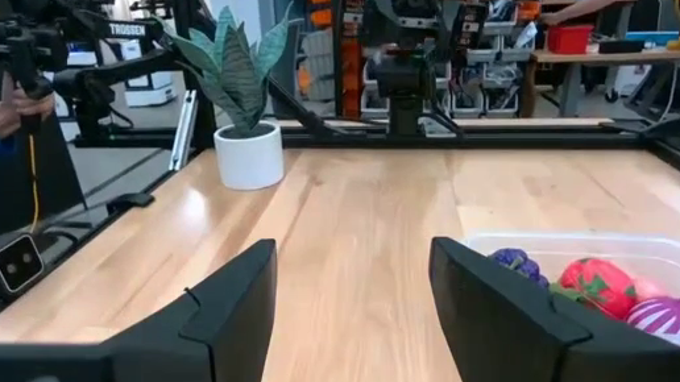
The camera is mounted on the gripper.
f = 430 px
fingers to the red toy strawberry how far
=> 26.5 cm
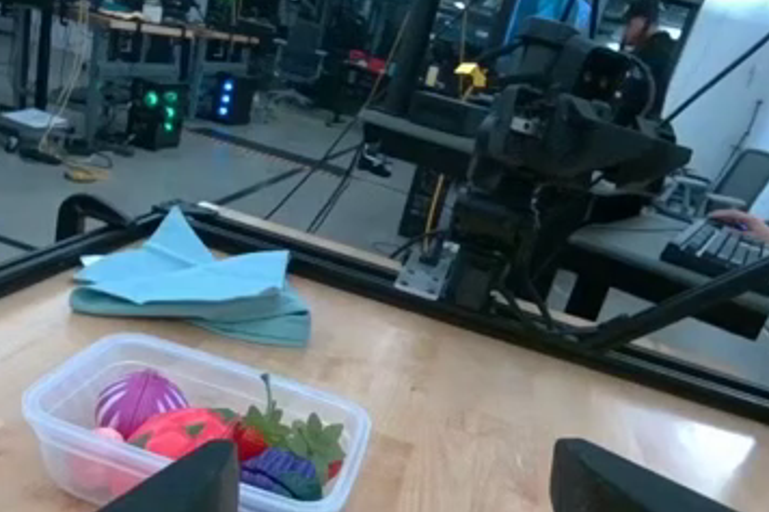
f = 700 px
fingers to the pink-and-purple striped ball how far
=> 31.8 cm
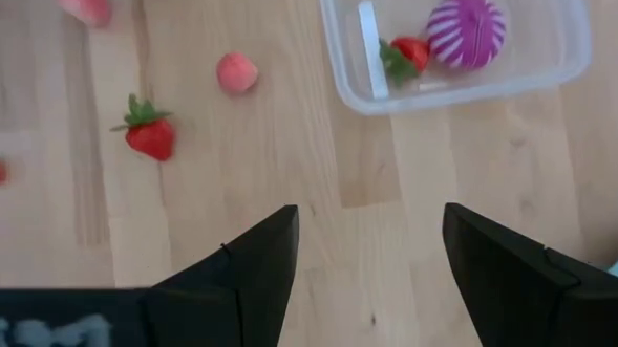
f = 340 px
fingers to the small pink fruit located at 236,68 how far
=> 18.6 cm
